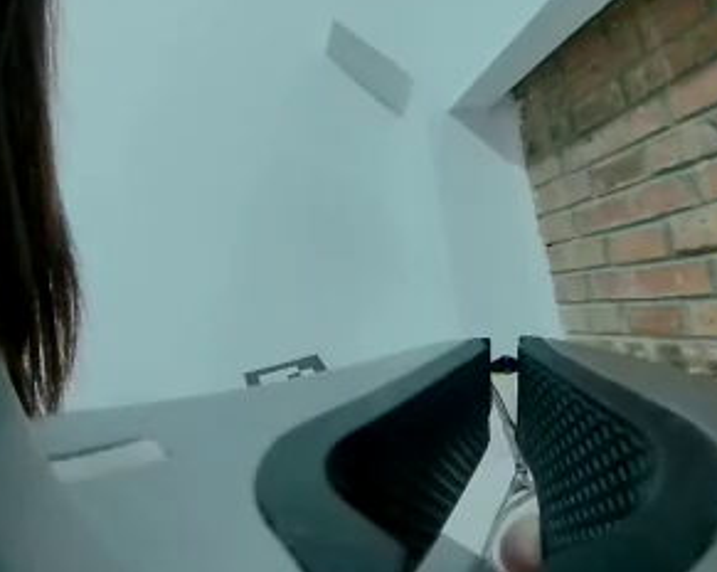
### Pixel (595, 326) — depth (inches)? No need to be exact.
23 inches

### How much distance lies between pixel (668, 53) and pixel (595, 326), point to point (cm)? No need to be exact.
48 centimetres

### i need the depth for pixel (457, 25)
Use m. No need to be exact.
0.56 metres

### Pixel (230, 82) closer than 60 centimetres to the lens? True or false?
false

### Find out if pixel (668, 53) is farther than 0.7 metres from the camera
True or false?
false

